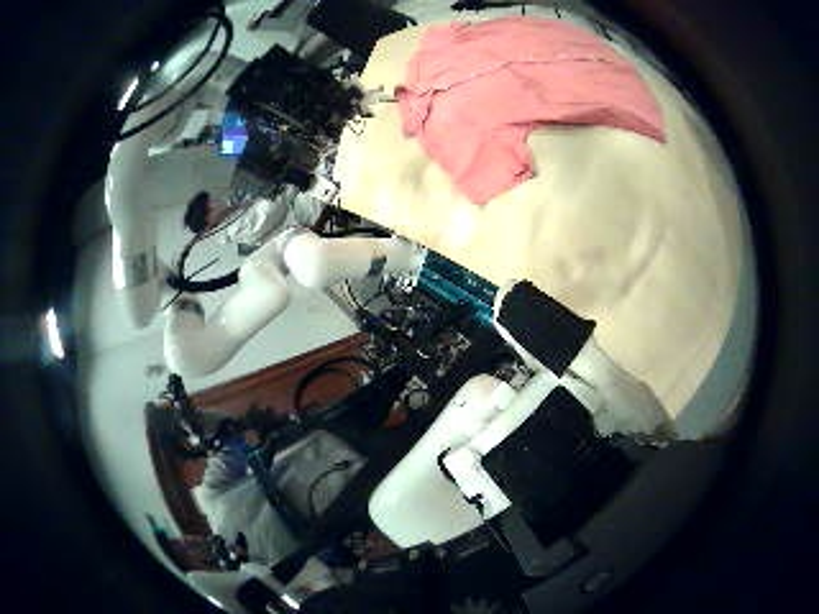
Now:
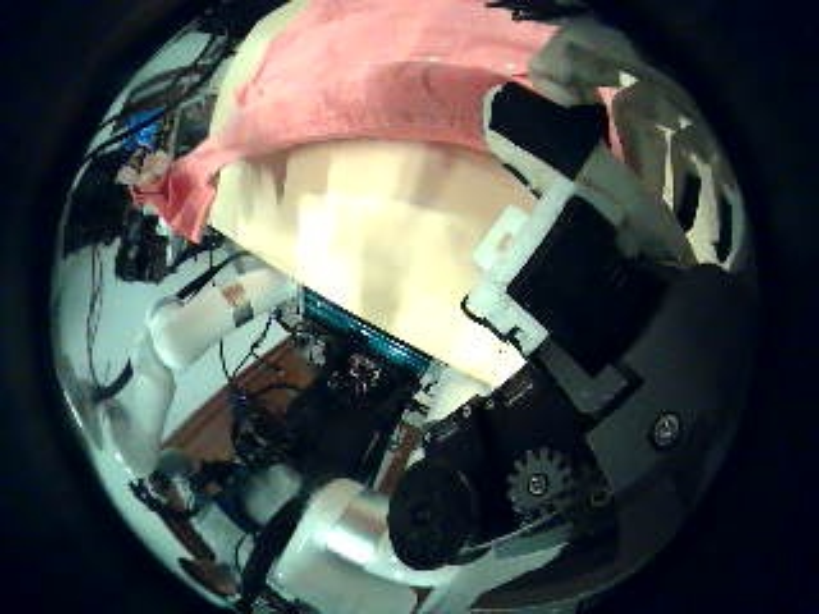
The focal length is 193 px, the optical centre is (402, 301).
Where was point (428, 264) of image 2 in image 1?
[549, 238]
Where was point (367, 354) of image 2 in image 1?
[467, 327]
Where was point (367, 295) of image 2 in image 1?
[496, 260]
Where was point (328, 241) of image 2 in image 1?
[472, 218]
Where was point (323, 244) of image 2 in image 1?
[467, 220]
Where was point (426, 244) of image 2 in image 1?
[548, 223]
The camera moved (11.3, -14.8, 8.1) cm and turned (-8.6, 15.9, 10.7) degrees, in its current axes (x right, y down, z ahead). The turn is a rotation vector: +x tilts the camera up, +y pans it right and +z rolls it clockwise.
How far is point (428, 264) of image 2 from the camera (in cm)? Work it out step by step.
Same point in image 1: (549, 238)
Lens distortion: too large to triangulate
Depth by eye ≈ 22.5 cm
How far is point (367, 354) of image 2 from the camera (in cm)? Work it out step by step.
Same point in image 1: (467, 327)
Lens distortion: small
With the camera's turn undone = (467, 327) rotated by (8.6, -15.9, -10.7) degrees = (412, 290)
Shift in y = 290 - 354 = -64 px
Pixels from centre = 290 - 301 = -11 px
Depth = (focal length * move down - pixels from centre * move ahead) / shift = (193 * (-14.8) - (-11) * 8.1) / (-64) = (-2856.4 - (-89.1)) / (-64) = -2767.3 / (-64) = 43.2 cm
